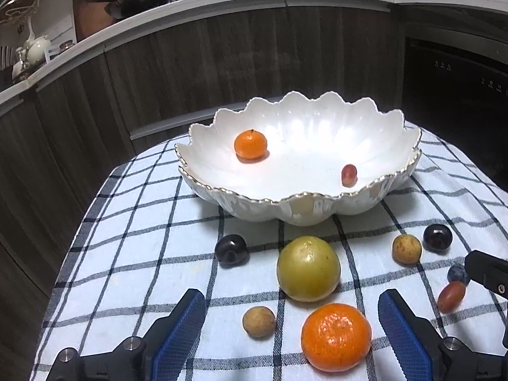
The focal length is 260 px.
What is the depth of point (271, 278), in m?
0.209
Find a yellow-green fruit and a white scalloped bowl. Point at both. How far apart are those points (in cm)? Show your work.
Yellow-green fruit: pixel (309, 266), depth ≈ 16.9 cm
White scalloped bowl: pixel (295, 185), depth ≈ 29.3 cm
Difference across the image ≈ 7.3 cm
Depth difference = 29.3 − 16.9 = 12.4 cm
Total distance = √(difference across the image² + depth difference²) = √(7.3² + 12.4²) = 14.4 cm
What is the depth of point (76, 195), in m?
0.795
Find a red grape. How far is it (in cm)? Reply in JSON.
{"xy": [348, 173], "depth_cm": 27.8}
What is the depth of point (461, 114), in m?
0.543
